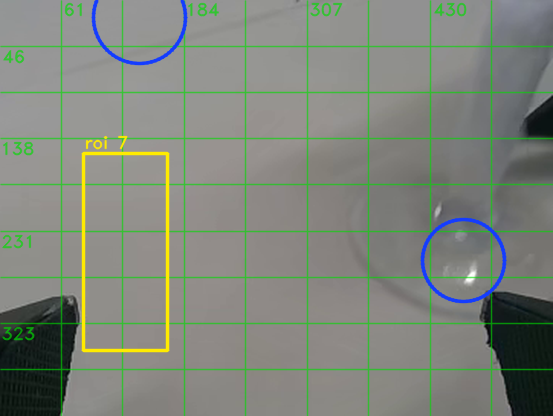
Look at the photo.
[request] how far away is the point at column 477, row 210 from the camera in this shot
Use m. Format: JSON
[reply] {"answer_m": 0.211}
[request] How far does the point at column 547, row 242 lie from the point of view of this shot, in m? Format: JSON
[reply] {"answer_m": 0.200}
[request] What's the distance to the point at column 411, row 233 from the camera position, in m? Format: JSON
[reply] {"answer_m": 0.202}
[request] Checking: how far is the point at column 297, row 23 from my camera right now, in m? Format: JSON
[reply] {"answer_m": 0.331}
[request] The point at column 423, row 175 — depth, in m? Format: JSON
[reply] {"answer_m": 0.226}
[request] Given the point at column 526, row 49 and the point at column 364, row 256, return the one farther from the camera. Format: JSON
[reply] {"answer": "point at column 364, row 256"}
